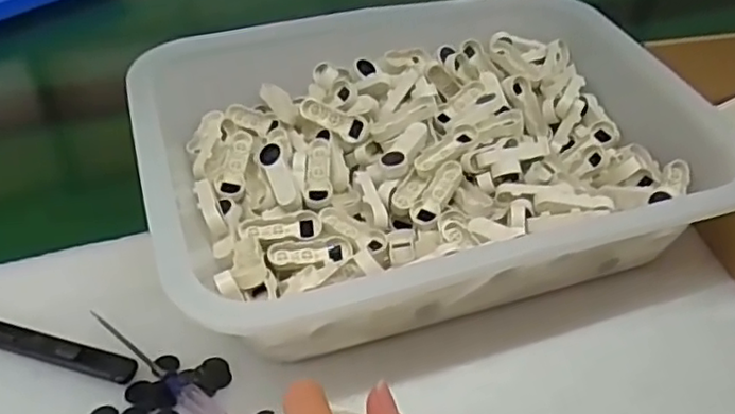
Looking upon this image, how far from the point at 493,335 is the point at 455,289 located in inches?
2.27

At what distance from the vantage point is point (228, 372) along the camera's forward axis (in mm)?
391

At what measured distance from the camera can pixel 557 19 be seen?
0.553 meters

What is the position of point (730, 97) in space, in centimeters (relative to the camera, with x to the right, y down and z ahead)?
(30.9, -9.4, 57.9)

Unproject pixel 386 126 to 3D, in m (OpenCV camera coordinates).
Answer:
(0.013, -0.055, 0.478)

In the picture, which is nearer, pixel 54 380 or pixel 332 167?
pixel 54 380

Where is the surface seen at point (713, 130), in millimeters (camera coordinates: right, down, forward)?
(220, -49, 431)

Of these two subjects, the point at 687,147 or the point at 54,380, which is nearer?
the point at 54,380

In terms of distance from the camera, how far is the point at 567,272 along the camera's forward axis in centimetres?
41.5

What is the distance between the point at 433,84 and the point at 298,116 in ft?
0.328

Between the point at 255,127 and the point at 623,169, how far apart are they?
0.822 ft

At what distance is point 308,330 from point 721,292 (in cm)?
27.8

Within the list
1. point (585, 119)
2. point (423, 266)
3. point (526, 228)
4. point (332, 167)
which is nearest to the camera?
point (423, 266)

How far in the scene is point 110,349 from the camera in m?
0.389

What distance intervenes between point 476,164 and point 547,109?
0.095 meters

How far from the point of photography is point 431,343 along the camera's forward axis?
412 millimetres

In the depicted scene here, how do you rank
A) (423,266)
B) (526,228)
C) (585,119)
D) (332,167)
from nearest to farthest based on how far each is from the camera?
1. (423,266)
2. (526,228)
3. (332,167)
4. (585,119)

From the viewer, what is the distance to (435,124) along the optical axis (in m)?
0.488

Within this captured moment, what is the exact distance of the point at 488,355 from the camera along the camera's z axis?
1.351 ft

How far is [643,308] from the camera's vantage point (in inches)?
17.47

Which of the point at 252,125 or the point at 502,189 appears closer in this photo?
the point at 502,189

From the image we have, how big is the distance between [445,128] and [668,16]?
67.8 centimetres

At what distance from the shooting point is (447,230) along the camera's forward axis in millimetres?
417
